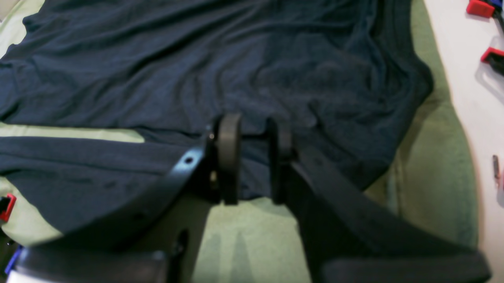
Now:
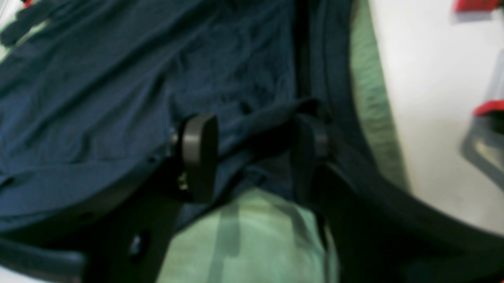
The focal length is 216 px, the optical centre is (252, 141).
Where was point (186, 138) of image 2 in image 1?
moved
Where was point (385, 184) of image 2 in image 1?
on the gripper
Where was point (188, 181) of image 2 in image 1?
on the gripper
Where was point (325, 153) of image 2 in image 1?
on the gripper
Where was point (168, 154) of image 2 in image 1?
on the gripper
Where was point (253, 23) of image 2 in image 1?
out of view
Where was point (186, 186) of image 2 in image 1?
on the gripper
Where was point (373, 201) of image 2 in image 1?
on the gripper
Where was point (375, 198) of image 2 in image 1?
on the gripper
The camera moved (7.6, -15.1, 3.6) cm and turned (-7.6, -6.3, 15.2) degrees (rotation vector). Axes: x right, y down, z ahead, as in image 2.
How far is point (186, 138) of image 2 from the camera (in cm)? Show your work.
Same point in image 1: it moved, so can't triangulate
Depth ≈ 8.5 cm
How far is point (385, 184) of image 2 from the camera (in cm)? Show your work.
Same point in image 1: it moves with the camera, so can't triangulate
Depth ≈ 6.4 cm
